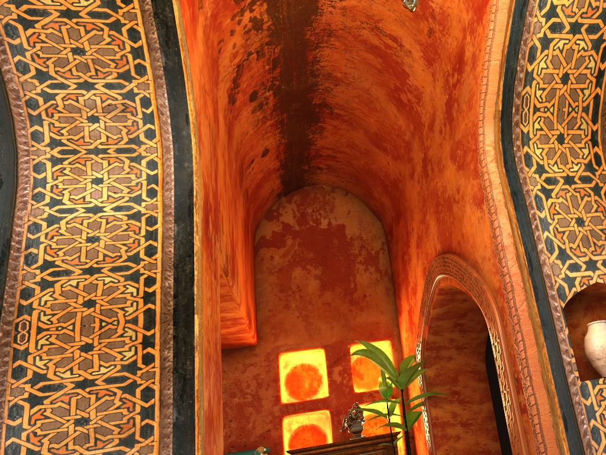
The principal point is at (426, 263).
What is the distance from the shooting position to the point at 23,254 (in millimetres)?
2866

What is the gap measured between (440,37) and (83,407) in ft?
12.7

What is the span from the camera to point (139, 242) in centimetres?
303

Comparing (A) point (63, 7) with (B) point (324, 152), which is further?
(B) point (324, 152)

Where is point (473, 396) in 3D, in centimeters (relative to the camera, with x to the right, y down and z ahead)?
(64, 167, 634)

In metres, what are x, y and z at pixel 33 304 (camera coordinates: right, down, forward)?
(-2.16, 0.22, 2.79)

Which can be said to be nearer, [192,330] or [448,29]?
[192,330]

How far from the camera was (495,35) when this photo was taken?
351 centimetres

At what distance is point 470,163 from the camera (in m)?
4.29

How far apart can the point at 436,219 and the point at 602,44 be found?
2308mm

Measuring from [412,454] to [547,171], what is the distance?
15.9 ft

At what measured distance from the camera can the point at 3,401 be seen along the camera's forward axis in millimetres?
2611

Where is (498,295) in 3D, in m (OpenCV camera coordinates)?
(0.58, 0.24, 3.90)

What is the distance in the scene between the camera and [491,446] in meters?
6.18

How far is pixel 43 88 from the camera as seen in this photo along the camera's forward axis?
2.98 m

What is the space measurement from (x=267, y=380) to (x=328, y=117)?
368cm

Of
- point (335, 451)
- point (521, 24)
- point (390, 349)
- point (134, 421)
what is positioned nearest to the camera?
point (134, 421)

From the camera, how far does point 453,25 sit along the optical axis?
433cm

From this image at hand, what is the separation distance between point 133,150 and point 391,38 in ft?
9.36

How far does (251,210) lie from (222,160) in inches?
104

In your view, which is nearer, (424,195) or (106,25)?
(106,25)

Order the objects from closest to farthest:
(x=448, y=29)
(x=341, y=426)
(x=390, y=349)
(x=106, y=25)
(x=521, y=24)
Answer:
1. (x=106, y=25)
2. (x=521, y=24)
3. (x=448, y=29)
4. (x=341, y=426)
5. (x=390, y=349)

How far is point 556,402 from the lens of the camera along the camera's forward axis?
3.25m
